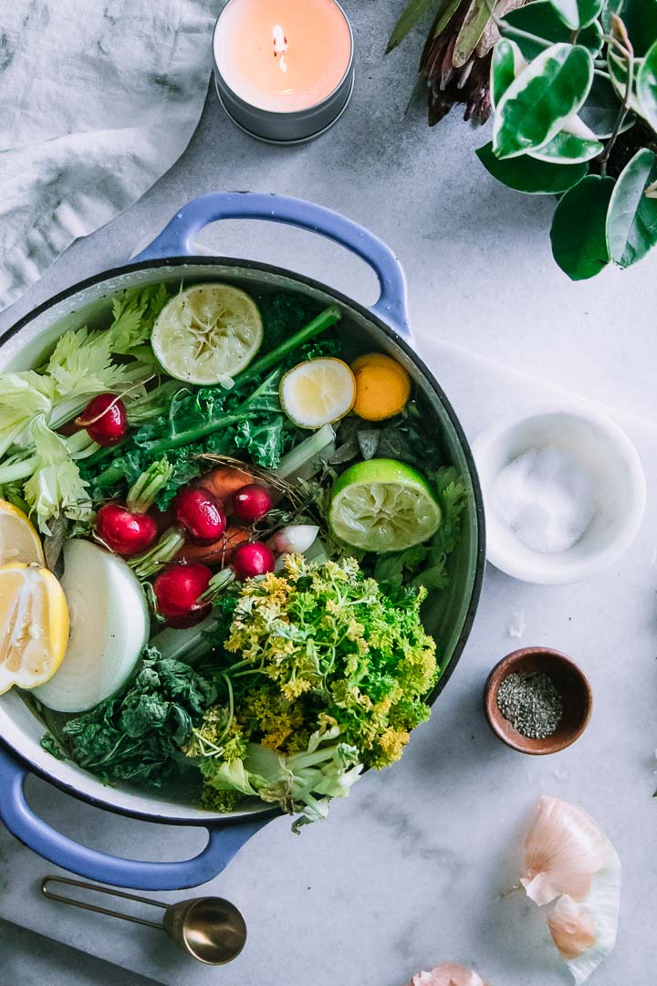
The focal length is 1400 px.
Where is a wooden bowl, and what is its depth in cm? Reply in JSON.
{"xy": [565, 687], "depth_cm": 69.7}
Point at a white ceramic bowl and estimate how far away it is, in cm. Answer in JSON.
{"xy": [604, 470], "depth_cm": 69.4}
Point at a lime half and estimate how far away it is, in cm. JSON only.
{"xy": [383, 507], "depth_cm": 67.0}
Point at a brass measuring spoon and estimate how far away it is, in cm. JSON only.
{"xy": [180, 920], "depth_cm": 69.6}
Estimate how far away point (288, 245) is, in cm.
72.2
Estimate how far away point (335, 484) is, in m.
0.678
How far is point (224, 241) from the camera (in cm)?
72.3
